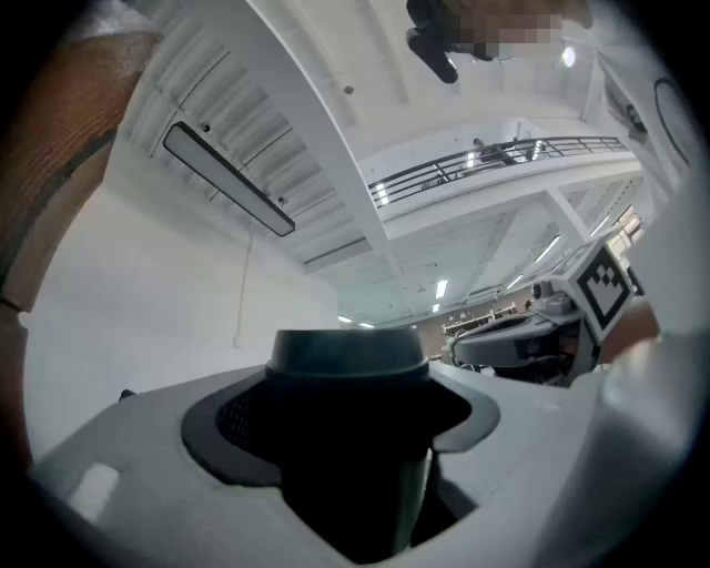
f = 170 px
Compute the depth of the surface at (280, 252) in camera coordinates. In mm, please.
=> About 2157 millimetres
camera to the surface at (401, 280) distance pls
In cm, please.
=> About 317 centimetres
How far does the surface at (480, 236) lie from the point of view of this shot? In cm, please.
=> About 245 centimetres
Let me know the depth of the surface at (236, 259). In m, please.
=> About 1.48 metres
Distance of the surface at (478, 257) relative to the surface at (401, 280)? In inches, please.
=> About 73 inches
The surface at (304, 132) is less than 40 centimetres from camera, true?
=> No
